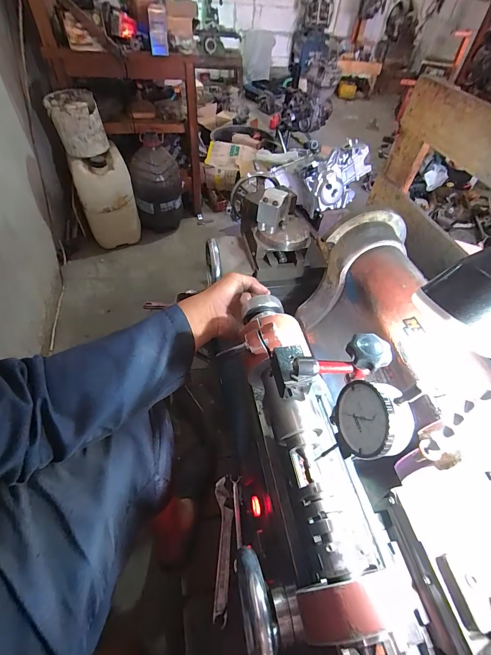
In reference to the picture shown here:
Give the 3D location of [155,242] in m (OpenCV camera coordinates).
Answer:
(-0.489, -0.460, 1.693)

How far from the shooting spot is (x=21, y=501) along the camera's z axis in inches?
12.89

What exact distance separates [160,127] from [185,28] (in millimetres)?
420

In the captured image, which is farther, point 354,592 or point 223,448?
point 223,448

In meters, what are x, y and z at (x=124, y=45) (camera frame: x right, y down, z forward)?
(-0.505, -1.175, 1.299)

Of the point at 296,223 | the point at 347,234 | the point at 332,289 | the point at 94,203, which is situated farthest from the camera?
the point at 94,203

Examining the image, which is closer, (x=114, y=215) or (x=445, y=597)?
(x=445, y=597)

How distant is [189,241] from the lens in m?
1.673

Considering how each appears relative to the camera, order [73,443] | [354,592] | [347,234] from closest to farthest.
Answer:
[354,592] < [73,443] < [347,234]

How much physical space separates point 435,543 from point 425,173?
2.462 meters

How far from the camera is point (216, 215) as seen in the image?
6.343 feet

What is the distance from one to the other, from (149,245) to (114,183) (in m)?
0.337

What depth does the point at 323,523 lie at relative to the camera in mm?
268

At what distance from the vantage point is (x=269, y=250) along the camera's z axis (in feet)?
2.078

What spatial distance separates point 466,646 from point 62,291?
160.9cm

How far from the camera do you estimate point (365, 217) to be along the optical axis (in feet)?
1.577

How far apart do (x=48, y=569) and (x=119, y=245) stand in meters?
1.563

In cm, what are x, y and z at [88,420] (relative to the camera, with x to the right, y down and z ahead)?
(-16.9, 10.0, 33.6)

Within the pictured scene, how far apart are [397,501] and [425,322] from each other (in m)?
0.222

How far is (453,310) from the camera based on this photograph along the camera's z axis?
0.840 ft

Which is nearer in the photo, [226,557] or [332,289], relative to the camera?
[332,289]

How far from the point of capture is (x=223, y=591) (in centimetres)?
67.7

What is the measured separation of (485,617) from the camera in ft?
0.966
